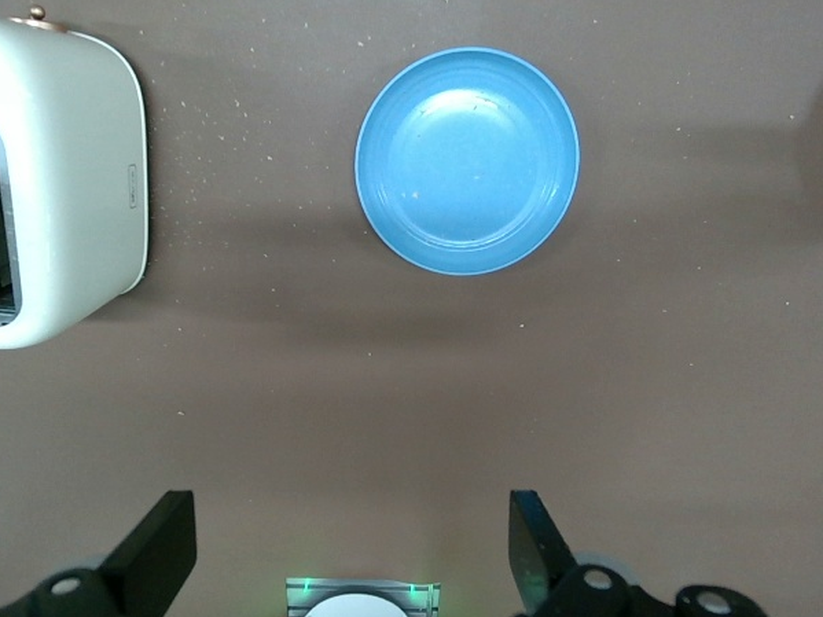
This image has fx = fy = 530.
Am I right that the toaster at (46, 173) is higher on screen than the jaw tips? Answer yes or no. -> Yes
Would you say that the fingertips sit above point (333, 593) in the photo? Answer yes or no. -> Yes
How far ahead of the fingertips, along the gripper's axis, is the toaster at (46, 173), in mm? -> 191 mm
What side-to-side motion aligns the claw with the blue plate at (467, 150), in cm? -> Right by 8.2 cm
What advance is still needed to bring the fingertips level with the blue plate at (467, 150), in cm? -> 33.6 cm
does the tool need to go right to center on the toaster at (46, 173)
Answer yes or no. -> No
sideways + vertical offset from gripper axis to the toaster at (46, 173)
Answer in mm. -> Left by 213 mm, then up by 128 mm
